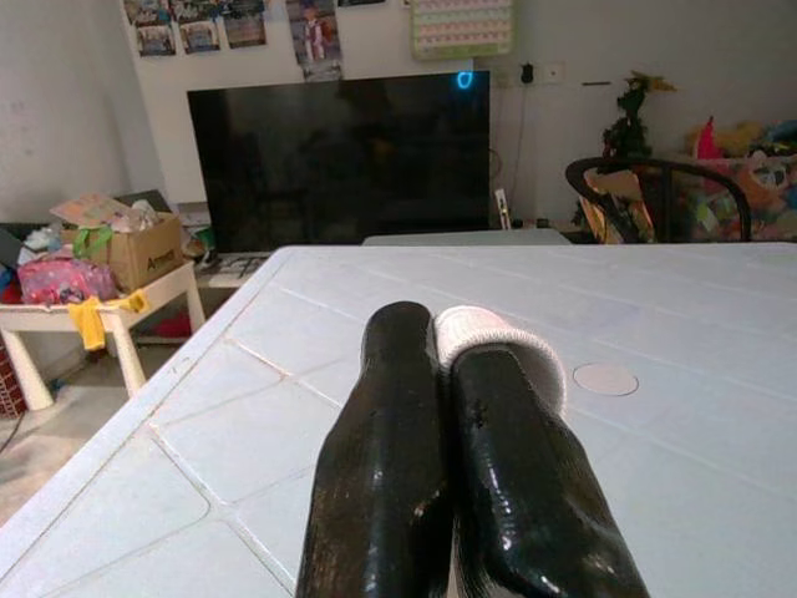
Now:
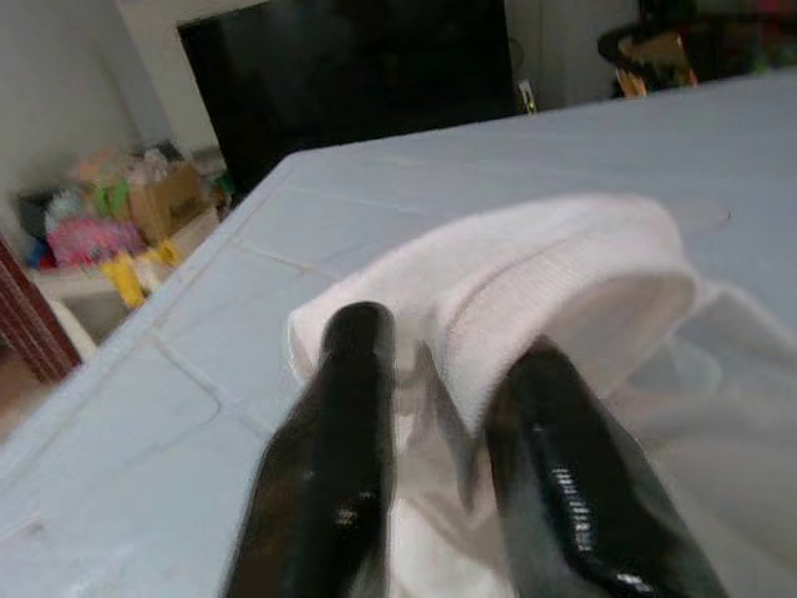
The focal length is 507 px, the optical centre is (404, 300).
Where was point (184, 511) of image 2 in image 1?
out of view
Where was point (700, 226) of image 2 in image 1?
[611, 390]
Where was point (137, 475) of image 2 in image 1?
[136, 562]
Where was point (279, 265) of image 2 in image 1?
[265, 370]
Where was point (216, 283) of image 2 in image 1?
[207, 379]
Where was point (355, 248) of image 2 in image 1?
[332, 363]
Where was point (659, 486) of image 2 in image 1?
on the gripper
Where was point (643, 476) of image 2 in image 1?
on the gripper
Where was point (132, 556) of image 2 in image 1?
out of view
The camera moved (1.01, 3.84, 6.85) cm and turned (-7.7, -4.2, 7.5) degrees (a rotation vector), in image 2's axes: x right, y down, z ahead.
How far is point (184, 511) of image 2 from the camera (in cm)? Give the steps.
In image 1: out of view, so can't triangulate
Estimated depth ~ 17.9 cm
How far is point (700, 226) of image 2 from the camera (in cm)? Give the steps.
In image 1: (611, 390)
Lens distortion: small
Without the rotation = (611, 390) rotated by (7.7, 4.2, -7.5) degrees = (659, 292)
Shift in y = 292 - 226 = 66 px
Pixels from centre = 292 - 300 = -8 px
Depth = (focal length * move down - pixels from centre * move ahead) / shift = (507 * 3.84 - (-8) * 6.85) / 66 = (1946.88 - (-54.8)) / 66 = 2001.68 / 66 = 30.3 cm
